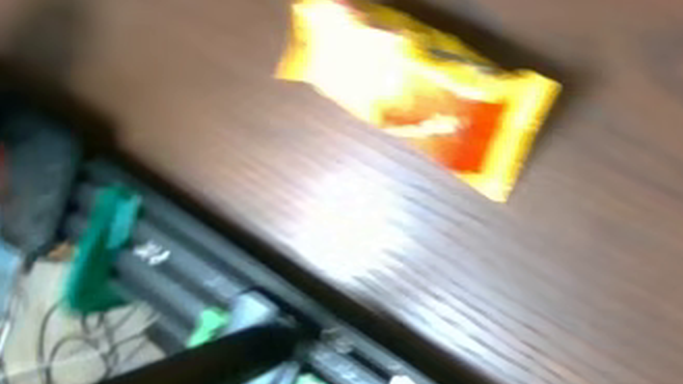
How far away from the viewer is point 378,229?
0.323 m

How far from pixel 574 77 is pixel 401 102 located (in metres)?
0.072

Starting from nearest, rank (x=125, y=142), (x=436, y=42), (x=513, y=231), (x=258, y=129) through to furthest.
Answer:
1. (x=436, y=42)
2. (x=513, y=231)
3. (x=258, y=129)
4. (x=125, y=142)

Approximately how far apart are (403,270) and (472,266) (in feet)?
0.108

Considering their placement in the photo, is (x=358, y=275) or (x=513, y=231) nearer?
(x=513, y=231)

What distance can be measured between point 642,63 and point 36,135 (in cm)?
31.5

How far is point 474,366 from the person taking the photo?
11.95 inches

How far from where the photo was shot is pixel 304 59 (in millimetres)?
302

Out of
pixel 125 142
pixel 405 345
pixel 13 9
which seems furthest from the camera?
pixel 13 9

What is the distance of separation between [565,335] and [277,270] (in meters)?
0.145

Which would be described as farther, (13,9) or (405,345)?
(13,9)

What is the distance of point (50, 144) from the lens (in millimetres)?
380

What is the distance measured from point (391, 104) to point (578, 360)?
13.4 cm

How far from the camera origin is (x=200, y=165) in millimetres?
369

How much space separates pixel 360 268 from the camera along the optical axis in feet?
1.075

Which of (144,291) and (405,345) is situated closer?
(405,345)

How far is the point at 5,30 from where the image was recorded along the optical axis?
435 millimetres

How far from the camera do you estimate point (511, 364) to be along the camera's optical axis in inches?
11.64

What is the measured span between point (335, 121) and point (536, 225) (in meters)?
0.108

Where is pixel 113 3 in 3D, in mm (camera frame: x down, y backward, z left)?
(-109, -393, 132)

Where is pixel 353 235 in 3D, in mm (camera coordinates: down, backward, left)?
(22, -329, -6)

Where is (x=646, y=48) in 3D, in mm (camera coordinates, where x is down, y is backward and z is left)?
(-56, -270, -120)

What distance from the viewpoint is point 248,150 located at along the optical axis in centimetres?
35.5
